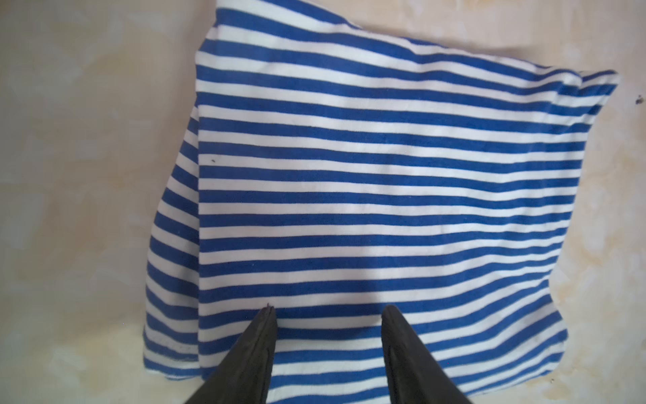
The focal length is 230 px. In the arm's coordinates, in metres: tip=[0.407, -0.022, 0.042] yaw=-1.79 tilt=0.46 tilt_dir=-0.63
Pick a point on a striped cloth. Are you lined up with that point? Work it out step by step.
Striped cloth: pixel (373, 180)
Where the gripper would land: (321, 313)
Offset right in the picture ≈ 0.024 m
Offset up in the picture ≈ 0.057 m
Picture right, in the arm's axes = (cos(yaw), sin(yaw)) = (cos(-1.79), sin(-1.79)) = (-0.217, -0.976)
Picture up, in the arm's axes = (-sin(yaw), cos(yaw)) = (0.976, -0.217)
Move = offset right × picture right + offset up × picture up = 0.024 × (-0.217, -0.976) + 0.057 × (0.976, -0.217) = (0.050, -0.036) m
Target = tip + move = (0.407, -0.022) + (0.050, -0.036) = (0.457, -0.058) m
Distance to move = √(0.050² + (-0.036)²) = 0.062 m
Lined up (within 0.02 m)? 0.062 ≥ 0.02, so no
